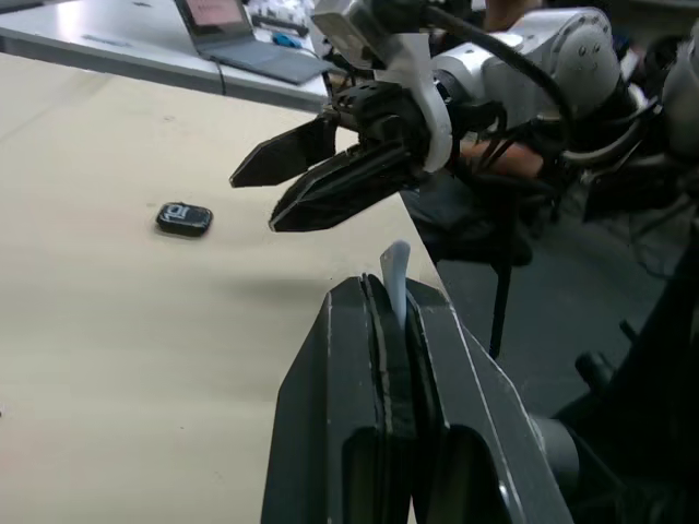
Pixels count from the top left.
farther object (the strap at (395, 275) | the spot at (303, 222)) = spot at (303, 222)
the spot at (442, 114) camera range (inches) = 9
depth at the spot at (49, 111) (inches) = 18
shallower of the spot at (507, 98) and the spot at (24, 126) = spot at (507, 98)
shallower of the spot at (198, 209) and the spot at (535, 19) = spot at (535, 19)
